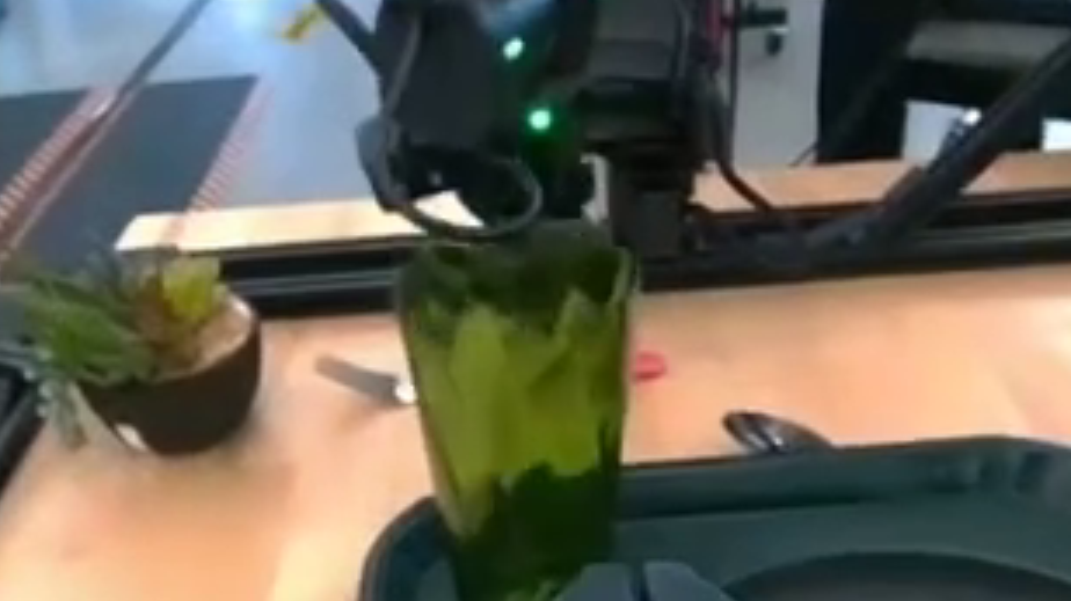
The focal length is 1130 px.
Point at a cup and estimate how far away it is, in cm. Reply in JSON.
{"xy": [512, 303], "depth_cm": 40.8}
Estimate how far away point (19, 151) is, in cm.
335.4
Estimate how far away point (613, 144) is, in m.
0.687
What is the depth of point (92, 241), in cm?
281.2
